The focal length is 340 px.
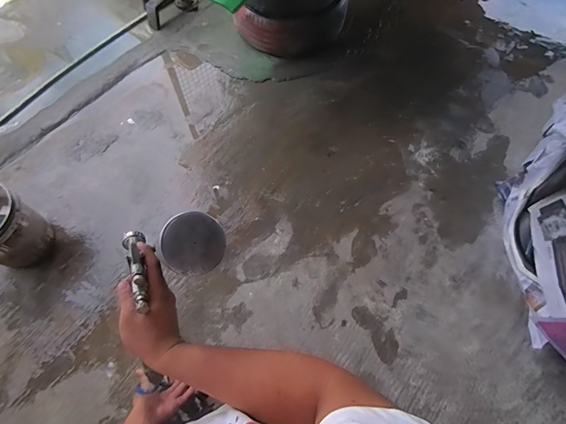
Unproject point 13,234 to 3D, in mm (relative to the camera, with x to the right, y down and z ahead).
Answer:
(-997, 85, 1261)

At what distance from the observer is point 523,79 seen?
79.73 inches

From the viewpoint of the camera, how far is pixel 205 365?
1.368 ft

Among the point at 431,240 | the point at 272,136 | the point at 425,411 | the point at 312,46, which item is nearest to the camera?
the point at 425,411

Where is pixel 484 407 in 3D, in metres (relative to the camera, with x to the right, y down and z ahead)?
(0.770, 0.749, 1.301)

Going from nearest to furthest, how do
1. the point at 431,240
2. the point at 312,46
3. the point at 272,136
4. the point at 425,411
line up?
the point at 425,411 → the point at 431,240 → the point at 272,136 → the point at 312,46

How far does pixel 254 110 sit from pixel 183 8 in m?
0.90

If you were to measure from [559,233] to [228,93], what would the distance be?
1.61m

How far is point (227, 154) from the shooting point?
1.72 meters

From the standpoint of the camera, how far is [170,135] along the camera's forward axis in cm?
173.7

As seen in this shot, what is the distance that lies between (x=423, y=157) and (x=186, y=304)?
1364 millimetres

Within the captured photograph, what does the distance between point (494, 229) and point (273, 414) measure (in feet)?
5.26

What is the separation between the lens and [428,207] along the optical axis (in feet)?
5.37

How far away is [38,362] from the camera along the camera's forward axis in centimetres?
132.0

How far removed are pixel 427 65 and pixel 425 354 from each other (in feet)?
5.35

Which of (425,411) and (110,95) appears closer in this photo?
(425,411)

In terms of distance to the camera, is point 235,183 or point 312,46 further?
point 312,46

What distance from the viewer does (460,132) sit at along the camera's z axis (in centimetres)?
182.3

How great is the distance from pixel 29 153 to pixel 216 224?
1693 millimetres

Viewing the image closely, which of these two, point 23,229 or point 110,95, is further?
point 110,95

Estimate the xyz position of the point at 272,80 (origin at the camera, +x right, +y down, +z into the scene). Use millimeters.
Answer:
(-62, -754, 1945)

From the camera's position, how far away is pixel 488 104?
193.1 cm

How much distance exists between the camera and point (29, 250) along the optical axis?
1.35 metres
